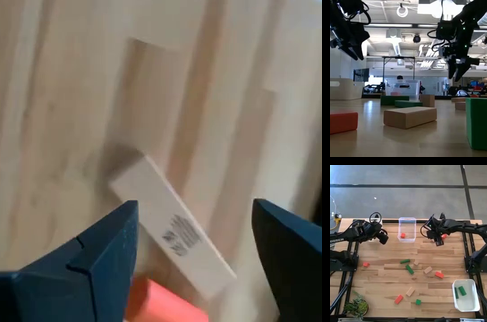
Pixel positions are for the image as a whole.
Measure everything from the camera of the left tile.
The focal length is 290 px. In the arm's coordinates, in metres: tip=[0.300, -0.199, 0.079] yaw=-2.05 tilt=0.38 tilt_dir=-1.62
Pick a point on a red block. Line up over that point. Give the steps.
Red block: pixel (164, 302)
Spot straight below the gripper: (141, 165)
Offset right in the image ≈ 0.009 m
Offset up in the image ≈ -0.092 m
Image right, in the arm's axes = (cos(yaw), sin(yaw)) = (cos(-2.05), sin(-2.05)) = (-0.461, -0.887)
Image up, in the arm's axes = (-sin(yaw), cos(yaw)) = (0.887, -0.461)
Move = offset right × image right + offset up × image up = 0.009 × (-0.461, -0.887) + (-0.092) × (0.887, -0.461) = (-0.086, 0.034) m
Target = tip + move = (0.300, -0.199) + (-0.086, 0.034) = (0.214, -0.165) m
Length of the move = √((-0.086)² + 0.034²) = 0.092 m
Lined up already (within 0.02 m)? 0.092 ≥ 0.02, so no
